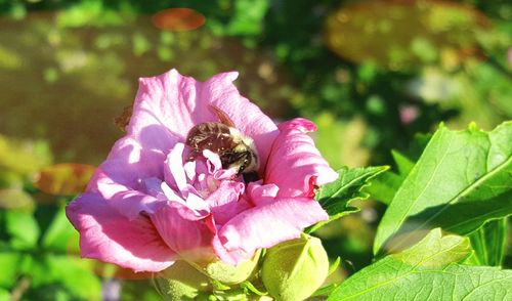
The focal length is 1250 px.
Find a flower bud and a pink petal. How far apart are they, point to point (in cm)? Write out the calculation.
Flower bud: pixel (231, 270), depth ≈ 29.5 cm
Pink petal: pixel (193, 109), depth ≈ 32.1 cm
Difference across the image ≈ 4.0 cm
Depth difference = 32.1 - 29.5 = 2.6 cm
Total distance = sqrt(difference across the image^2 + depth difference^2) = sqrt(4.0^2 + 2.6^2) = 4.8 cm
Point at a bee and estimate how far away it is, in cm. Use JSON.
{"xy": [224, 143], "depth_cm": 30.9}
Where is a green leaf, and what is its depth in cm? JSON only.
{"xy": [345, 191], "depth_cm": 32.9}
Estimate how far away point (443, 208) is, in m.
0.354
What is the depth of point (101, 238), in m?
0.289
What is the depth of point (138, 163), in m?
0.308
